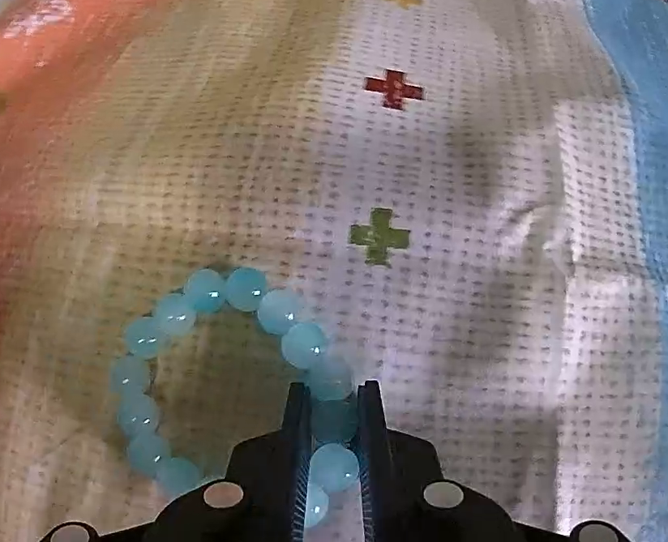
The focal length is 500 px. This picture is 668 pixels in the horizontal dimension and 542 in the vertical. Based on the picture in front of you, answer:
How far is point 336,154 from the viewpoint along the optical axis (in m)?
0.150

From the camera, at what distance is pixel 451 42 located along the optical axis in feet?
0.564

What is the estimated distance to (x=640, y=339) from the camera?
0.122 m

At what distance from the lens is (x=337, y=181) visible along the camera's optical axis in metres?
0.145

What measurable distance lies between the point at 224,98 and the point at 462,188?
0.290 feet

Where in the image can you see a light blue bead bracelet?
(214, 336)

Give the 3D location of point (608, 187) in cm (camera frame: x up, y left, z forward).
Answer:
(2.7, -8.7, 14.1)

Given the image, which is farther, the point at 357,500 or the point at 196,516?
the point at 357,500

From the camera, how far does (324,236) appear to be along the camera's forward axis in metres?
0.139

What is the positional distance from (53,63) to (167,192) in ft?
0.373

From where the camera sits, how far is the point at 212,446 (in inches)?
4.66

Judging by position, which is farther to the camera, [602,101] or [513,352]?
[602,101]

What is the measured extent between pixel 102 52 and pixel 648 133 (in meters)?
0.225

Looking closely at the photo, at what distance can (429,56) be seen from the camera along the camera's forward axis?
16.8 cm

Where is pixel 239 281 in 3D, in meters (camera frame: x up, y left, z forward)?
(-0.003, 0.026, 0.134)

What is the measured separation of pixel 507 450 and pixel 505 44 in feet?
0.478

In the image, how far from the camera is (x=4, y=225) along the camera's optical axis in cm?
15.3

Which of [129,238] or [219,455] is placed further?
[129,238]
